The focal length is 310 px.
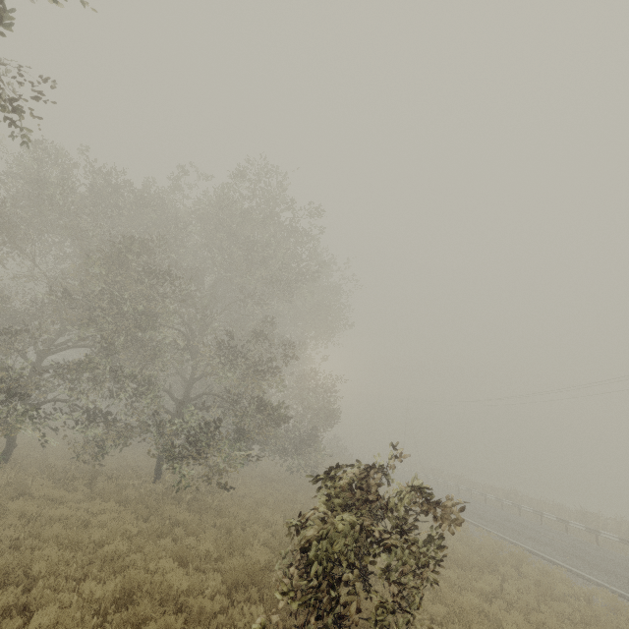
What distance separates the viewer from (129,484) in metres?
13.4

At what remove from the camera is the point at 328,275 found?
28.4m

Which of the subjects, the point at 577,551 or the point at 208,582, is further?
the point at 577,551

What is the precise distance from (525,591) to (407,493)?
834 cm

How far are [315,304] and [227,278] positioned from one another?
31.5 feet

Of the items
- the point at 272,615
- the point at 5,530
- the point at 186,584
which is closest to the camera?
the point at 272,615

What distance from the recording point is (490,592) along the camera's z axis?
32.6 ft

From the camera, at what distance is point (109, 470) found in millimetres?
15867

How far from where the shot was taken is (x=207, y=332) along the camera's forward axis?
1559cm

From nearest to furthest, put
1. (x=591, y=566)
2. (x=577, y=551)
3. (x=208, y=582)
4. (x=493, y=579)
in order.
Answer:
1. (x=208, y=582)
2. (x=493, y=579)
3. (x=591, y=566)
4. (x=577, y=551)

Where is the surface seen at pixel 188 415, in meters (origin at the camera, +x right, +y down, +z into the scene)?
(-4.91, 3.92, 12.23)

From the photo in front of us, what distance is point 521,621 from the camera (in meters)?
7.79

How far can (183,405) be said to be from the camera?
16.5 m

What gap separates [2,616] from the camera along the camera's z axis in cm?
544

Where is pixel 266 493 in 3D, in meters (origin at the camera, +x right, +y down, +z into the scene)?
(-2.50, 9.42, 16.52)

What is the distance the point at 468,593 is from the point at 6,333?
17.2 m

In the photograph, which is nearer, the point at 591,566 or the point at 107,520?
the point at 107,520

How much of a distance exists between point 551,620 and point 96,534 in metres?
12.1

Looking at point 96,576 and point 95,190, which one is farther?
point 95,190

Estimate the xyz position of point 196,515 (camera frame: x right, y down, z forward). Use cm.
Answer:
(-427, 725, 1134)

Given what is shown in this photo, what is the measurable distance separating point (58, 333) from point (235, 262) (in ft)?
29.1

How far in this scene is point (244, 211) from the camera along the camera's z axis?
16.7 meters

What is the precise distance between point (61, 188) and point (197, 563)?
1376 cm
